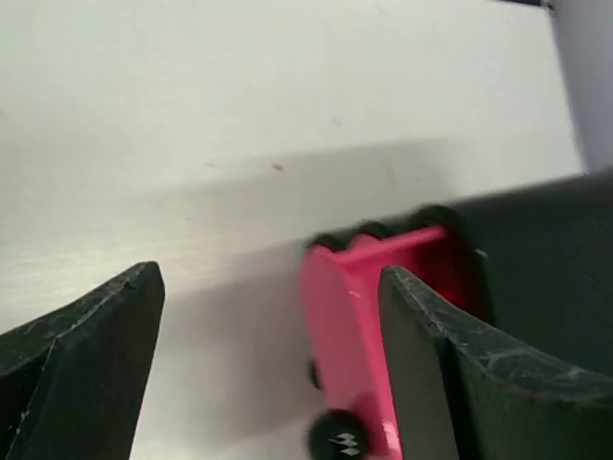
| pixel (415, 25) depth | 536 mm. |
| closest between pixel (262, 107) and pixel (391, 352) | Pixel (391, 352). |
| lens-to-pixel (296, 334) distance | 424 mm. |
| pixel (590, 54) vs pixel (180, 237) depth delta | 276 mm. |
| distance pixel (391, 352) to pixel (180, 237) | 281 mm. |
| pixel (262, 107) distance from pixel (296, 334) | 183 mm. |
